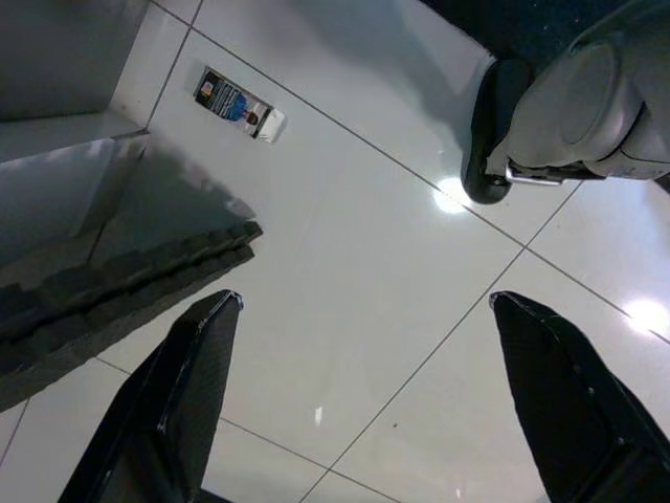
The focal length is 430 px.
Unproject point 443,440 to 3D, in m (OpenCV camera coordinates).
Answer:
(0.195, 0.371, 0.828)

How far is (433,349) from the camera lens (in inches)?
29.12

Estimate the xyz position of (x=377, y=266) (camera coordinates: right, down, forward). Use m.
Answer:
(0.054, 0.025, 0.678)

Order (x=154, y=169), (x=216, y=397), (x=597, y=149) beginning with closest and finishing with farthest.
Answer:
1. (x=216, y=397)
2. (x=597, y=149)
3. (x=154, y=169)

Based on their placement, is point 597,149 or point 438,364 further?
point 438,364

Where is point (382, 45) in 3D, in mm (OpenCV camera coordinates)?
(52, -272, 559)

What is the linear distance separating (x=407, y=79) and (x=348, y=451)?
2.266ft

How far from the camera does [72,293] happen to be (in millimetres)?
270

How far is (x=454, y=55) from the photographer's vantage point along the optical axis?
0.562m

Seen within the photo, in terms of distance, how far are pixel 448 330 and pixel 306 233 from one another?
294 mm

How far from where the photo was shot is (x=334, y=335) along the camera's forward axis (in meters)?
0.732

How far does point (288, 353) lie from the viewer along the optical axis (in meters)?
0.749

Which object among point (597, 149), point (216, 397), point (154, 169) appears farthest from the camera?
point (154, 169)

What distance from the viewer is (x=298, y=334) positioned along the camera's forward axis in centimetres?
73.2

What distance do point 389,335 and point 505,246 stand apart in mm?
240

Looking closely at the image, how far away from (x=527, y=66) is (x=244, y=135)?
1.296 feet

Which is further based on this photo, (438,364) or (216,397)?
(438,364)

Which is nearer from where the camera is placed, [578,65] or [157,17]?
[578,65]

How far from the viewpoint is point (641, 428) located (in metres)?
0.065

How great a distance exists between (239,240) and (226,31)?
0.276 m

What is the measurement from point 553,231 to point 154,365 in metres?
0.678

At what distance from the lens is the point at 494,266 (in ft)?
2.210

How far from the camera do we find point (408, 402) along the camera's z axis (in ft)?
2.595
